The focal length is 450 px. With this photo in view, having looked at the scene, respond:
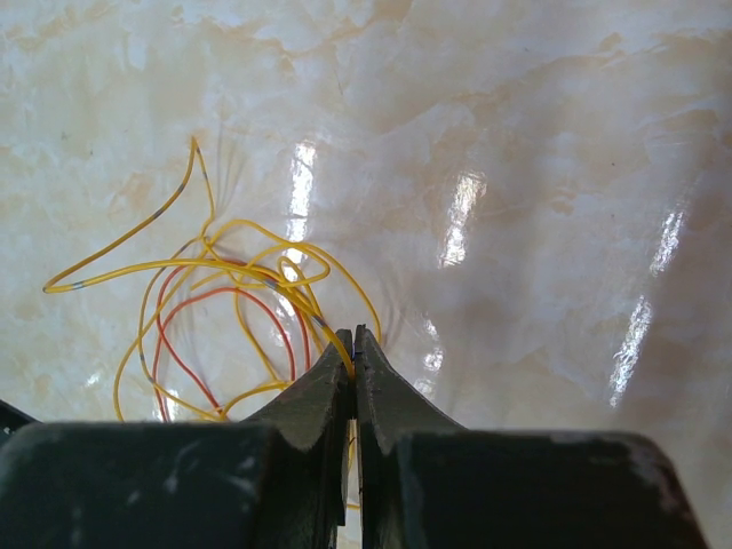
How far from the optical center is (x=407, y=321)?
0.190m

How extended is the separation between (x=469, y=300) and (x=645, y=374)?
0.220 feet

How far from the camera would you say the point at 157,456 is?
3.2 cm

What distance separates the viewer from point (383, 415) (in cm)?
7.9

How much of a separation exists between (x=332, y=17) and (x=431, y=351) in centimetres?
14.2

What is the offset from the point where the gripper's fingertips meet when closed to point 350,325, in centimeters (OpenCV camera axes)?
(-0.3, 0.1, 5.1)

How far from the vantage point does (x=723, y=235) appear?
14.2 cm

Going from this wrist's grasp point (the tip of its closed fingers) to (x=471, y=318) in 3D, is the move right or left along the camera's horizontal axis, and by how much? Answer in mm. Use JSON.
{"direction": "right", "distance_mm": 46}

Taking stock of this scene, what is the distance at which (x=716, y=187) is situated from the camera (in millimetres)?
141

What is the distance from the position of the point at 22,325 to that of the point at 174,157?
0.180 meters

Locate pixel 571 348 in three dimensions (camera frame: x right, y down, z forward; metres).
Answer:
(0.077, 0.026, 0.166)

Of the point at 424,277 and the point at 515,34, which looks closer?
the point at 515,34

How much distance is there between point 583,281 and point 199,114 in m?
0.184

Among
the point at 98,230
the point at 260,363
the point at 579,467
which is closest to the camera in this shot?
the point at 579,467

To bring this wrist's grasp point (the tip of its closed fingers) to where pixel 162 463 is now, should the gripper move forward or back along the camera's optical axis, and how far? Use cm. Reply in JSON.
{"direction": "back", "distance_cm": 11.7}

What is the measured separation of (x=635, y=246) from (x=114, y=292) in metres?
0.259

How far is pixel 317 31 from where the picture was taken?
0.598 feet

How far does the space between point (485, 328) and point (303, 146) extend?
0.108 meters

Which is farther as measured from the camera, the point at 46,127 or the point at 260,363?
the point at 46,127

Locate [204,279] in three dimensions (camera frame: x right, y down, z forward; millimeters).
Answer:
(-83, 1, 229)

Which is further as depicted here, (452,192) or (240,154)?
(240,154)

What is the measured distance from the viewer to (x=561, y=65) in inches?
5.96

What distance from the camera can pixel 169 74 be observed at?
0.215 m

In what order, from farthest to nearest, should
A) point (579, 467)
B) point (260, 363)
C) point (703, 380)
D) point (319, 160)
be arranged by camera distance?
point (260, 363)
point (319, 160)
point (703, 380)
point (579, 467)

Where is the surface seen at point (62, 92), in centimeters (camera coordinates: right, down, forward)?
(-16.8, -10.3, 24.5)

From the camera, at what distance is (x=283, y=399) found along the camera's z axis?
88 mm

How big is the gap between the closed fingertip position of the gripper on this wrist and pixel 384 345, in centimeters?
4.9
